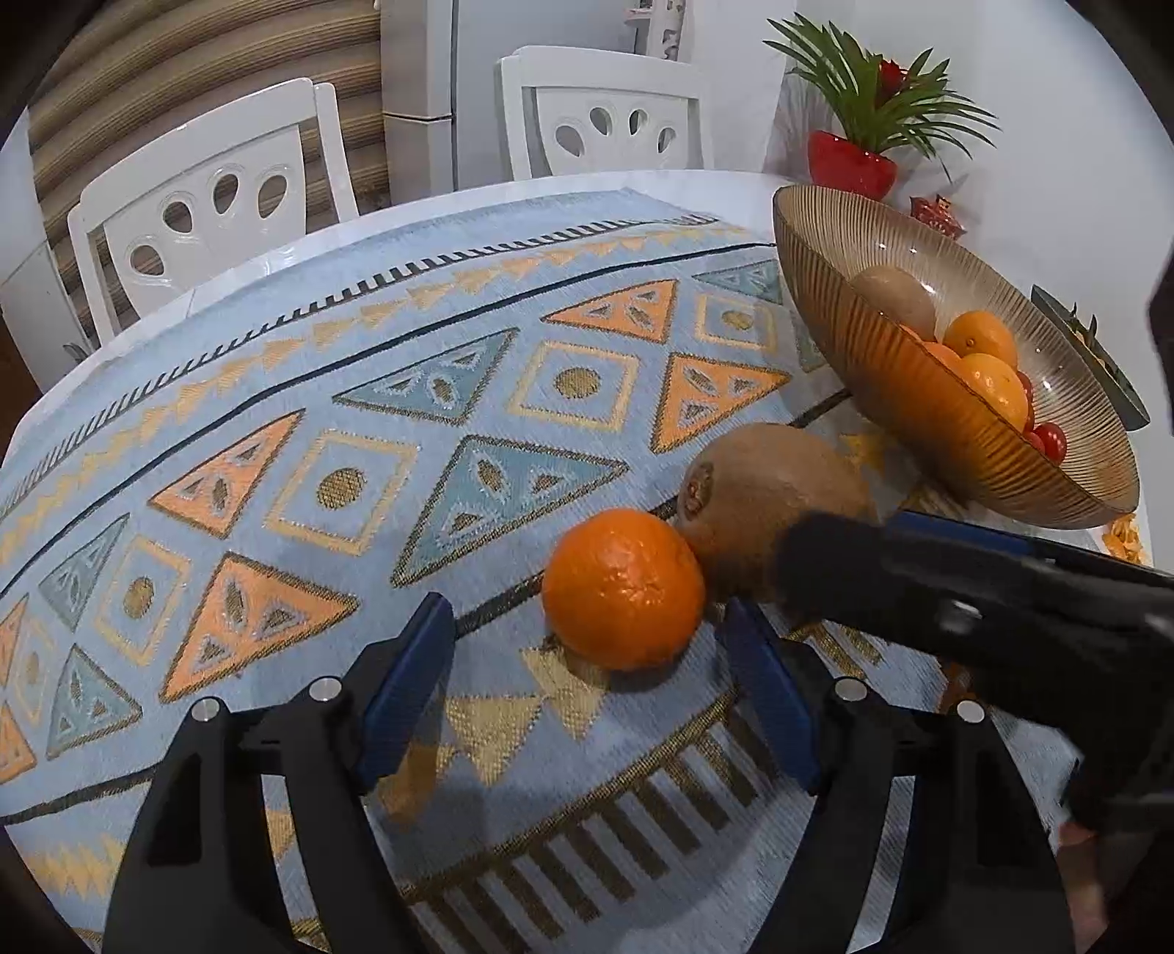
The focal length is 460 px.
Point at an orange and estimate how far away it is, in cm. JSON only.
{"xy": [621, 584], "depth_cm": 9.5}
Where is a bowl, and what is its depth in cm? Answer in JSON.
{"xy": [829, 233], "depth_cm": 23.2}
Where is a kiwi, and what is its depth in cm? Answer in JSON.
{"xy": [760, 475], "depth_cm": 10.4}
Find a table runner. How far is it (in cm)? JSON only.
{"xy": [397, 419], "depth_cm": 16.0}
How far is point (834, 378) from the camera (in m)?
0.203
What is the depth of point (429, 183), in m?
0.826
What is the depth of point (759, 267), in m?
0.263
